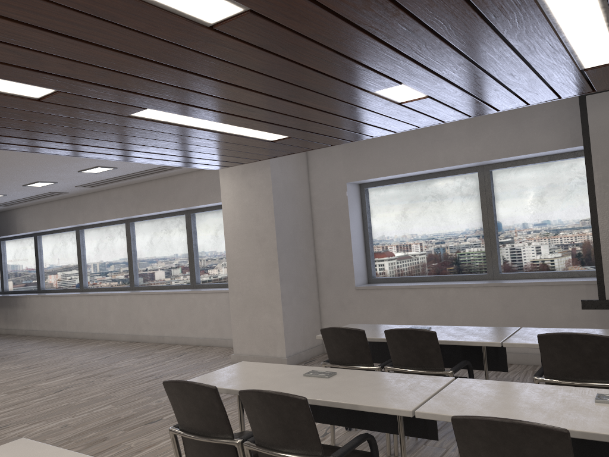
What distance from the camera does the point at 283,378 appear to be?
3.09 m

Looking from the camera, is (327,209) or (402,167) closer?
(402,167)

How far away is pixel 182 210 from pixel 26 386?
3803 mm

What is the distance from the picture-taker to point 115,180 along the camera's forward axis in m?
9.03

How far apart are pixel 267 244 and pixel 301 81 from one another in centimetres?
411

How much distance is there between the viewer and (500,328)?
161 inches

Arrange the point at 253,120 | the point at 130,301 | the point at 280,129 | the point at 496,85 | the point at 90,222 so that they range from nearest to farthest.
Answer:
1. the point at 496,85
2. the point at 253,120
3. the point at 280,129
4. the point at 130,301
5. the point at 90,222

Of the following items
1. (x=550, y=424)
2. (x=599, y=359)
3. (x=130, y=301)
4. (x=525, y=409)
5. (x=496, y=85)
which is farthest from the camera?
(x=130, y=301)

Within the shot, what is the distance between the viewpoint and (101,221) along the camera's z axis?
416 inches

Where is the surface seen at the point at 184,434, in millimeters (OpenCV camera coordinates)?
(-618, 1053, 2706)

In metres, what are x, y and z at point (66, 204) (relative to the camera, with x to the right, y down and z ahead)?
(-5.00, -0.50, 11.08)

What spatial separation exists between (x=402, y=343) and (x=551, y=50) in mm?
2006

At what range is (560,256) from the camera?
6.10 m

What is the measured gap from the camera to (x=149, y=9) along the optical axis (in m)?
1.94

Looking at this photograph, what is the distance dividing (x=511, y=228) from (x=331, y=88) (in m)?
4.10

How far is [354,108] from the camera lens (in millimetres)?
3660

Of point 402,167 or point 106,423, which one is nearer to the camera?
point 106,423

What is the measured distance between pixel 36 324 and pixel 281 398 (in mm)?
11382

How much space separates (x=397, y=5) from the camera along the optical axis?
82.4 inches

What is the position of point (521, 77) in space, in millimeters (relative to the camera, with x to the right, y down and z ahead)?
(1327, -928, 3230)

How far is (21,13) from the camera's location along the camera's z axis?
1882 mm

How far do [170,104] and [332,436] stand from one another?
2691 mm

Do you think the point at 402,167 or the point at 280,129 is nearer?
the point at 280,129
